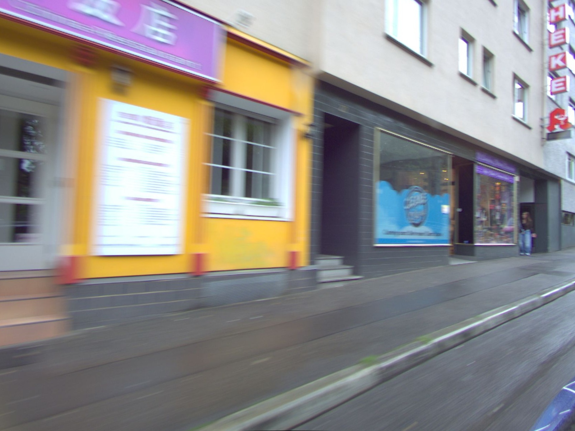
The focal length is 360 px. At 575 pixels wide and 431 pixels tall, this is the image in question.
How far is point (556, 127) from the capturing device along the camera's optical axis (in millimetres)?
13083

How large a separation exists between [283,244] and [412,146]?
4.73 m

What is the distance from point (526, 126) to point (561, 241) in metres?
6.50

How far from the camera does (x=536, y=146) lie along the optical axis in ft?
42.3

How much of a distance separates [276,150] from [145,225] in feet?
8.77

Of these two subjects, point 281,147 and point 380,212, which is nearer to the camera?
point 281,147

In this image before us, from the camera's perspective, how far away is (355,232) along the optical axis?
23.1 feet

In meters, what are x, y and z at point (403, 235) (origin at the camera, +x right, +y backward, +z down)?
(2.56, -7.85, 0.43)

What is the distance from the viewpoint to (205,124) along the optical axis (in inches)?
187

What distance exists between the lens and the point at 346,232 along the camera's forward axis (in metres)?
7.23

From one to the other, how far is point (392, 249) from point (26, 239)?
626 centimetres

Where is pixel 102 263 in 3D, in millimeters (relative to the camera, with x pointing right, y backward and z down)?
(-2068, -4004, 519)

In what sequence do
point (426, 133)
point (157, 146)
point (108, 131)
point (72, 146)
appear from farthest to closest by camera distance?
point (426, 133)
point (157, 146)
point (108, 131)
point (72, 146)

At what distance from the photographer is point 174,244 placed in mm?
4542

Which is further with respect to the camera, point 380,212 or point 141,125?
point 380,212

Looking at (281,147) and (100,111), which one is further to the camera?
(281,147)

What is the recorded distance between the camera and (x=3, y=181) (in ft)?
14.3

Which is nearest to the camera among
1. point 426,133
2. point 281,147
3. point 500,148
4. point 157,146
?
point 157,146

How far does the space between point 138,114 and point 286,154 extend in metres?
2.44

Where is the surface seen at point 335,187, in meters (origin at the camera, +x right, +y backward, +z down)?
(1.01, -7.52, -0.58)

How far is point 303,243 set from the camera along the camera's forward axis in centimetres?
593

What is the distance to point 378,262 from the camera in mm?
7283

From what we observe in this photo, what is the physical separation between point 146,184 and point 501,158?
11205mm
